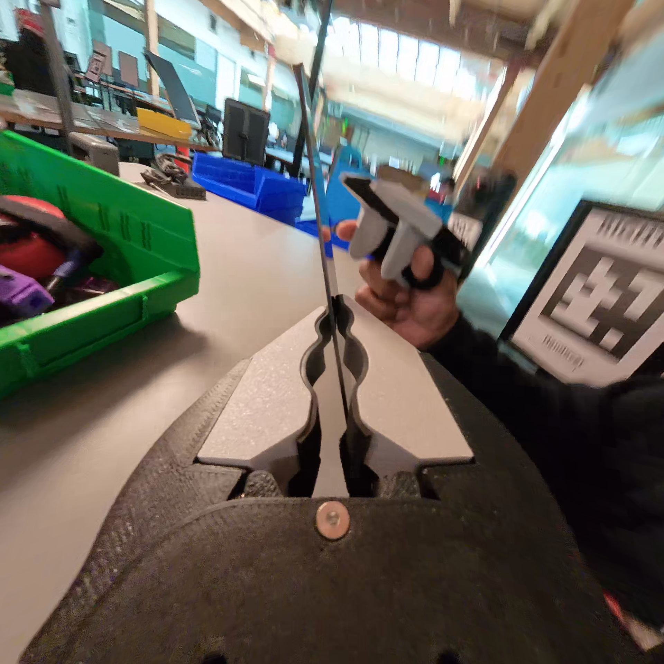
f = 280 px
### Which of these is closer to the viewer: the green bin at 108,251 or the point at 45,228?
the point at 45,228

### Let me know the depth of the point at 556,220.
approximately 144.9 inches

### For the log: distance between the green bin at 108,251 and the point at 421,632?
approximately 13.9 inches

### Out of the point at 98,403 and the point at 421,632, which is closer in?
the point at 421,632

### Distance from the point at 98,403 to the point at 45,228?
approximately 6.1 inches

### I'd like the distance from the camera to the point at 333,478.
approximately 7.6 inches

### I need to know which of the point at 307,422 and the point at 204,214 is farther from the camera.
the point at 204,214

